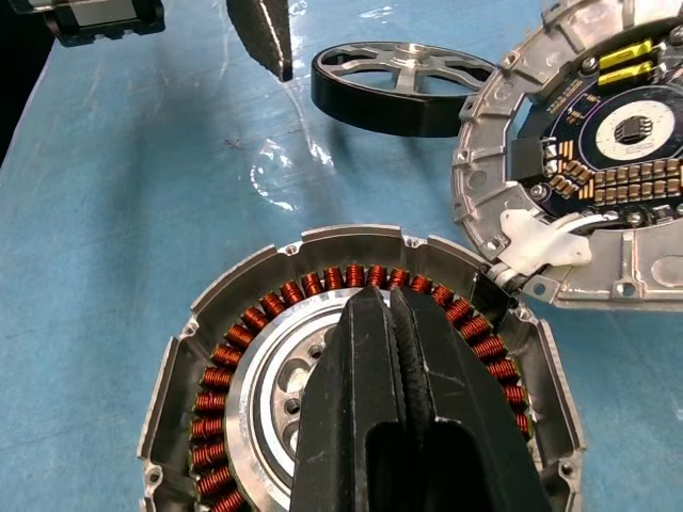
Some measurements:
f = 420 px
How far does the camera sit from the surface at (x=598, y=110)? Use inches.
4.2 in
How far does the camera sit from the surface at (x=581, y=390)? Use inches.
4.7 in
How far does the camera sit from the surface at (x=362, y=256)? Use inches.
4.9 in
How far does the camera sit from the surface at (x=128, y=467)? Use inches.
4.8 in
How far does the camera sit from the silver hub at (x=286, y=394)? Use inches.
4.1 in
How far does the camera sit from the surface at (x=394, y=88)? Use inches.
6.6 in
